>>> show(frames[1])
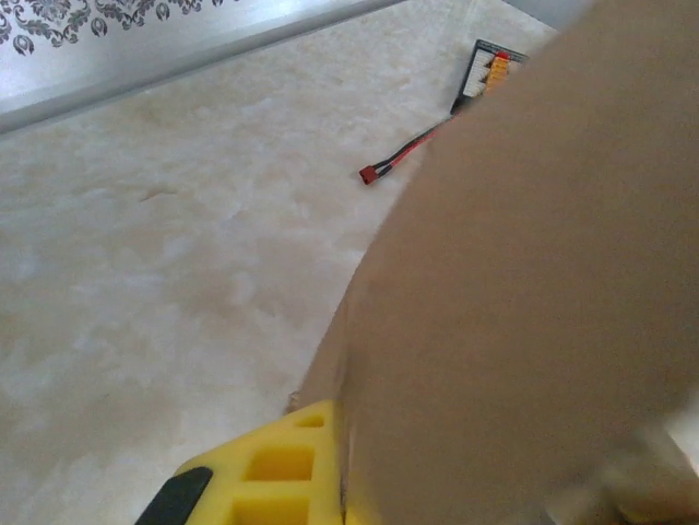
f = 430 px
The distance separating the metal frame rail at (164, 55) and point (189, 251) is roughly 239 millimetres.
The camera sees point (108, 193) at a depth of 316 millimetres.
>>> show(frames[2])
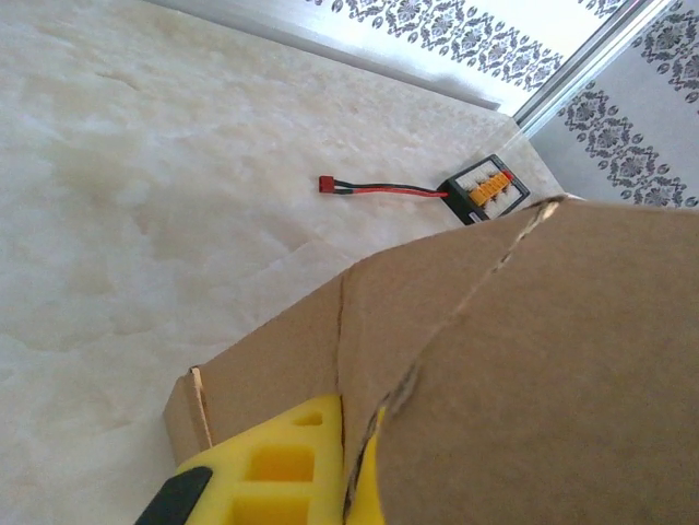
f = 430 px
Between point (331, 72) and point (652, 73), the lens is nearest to point (331, 72).
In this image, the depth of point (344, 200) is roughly 359 millimetres.
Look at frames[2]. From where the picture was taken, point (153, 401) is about 202 millimetres away.
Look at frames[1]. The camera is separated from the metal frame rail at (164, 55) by 417 millimetres.
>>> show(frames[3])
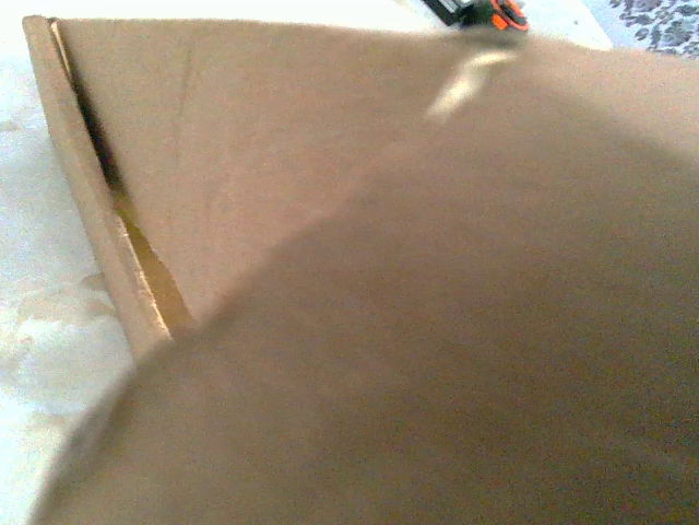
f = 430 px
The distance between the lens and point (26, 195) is 149 millimetres.
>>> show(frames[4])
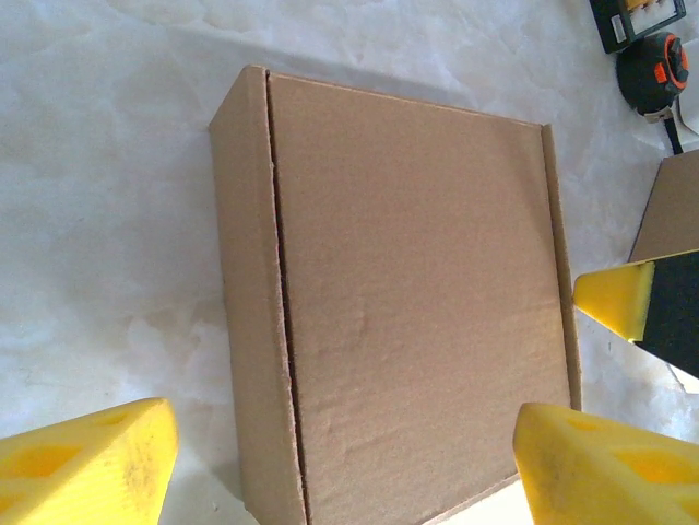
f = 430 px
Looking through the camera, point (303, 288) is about 130 millimetres away.
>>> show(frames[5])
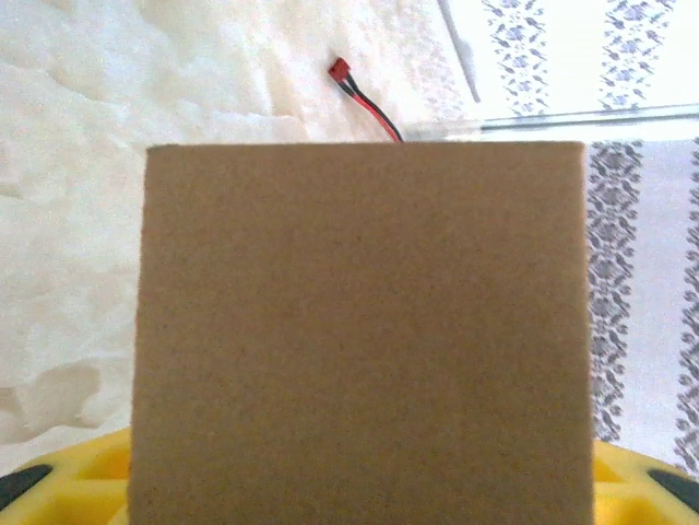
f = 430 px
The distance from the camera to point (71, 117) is 155 millimetres.
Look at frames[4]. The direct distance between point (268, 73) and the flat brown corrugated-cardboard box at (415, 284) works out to 85 millimetres.
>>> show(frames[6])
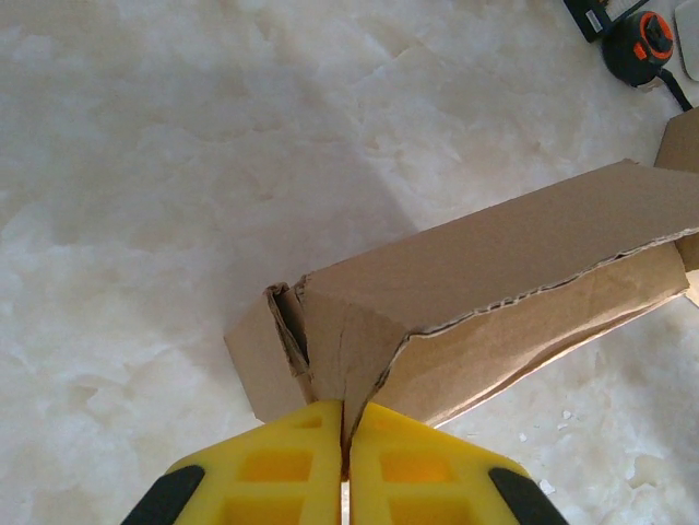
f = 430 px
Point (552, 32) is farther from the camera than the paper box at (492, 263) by 292 millimetres.
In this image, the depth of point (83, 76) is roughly 237 millimetres.
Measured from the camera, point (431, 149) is 318 millimetres away.
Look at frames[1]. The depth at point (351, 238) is 327 millimetres.
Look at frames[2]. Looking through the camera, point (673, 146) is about 594 millimetres away.
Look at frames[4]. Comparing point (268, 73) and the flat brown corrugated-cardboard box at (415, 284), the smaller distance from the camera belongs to point (268, 73).
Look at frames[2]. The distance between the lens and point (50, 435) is 176 millimetres.
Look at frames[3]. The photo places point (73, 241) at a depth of 150 millimetres.
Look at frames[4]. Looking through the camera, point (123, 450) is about 74 millimetres away.
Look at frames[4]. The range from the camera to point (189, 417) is 157 millimetres.
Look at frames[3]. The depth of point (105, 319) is 143 millimetres.
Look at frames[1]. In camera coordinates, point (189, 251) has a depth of 298 millimetres.
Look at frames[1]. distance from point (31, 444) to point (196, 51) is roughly 381 millimetres
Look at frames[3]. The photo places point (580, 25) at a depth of 464 millimetres.
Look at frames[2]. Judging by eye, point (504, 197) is 480 millimetres from the camera.
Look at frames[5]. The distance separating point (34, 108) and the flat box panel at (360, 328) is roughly 155 millimetres.
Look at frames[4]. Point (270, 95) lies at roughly 130 millimetres from the camera.
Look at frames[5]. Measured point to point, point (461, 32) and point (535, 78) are 148 millimetres apart.
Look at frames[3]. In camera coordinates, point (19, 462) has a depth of 117 millimetres.
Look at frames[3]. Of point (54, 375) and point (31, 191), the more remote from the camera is point (31, 191).
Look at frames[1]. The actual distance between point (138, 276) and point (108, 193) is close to 80 millimetres.
